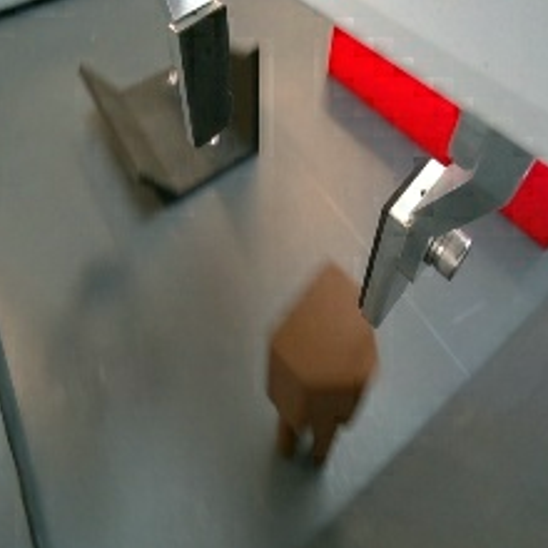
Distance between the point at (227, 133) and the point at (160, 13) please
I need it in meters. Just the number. 0.182
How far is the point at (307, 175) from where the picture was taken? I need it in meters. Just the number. 0.328
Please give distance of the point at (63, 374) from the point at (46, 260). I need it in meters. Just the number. 0.075
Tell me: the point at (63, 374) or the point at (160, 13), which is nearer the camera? point at (63, 374)
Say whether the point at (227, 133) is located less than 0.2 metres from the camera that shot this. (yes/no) no
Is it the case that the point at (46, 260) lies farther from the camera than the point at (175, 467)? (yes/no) yes
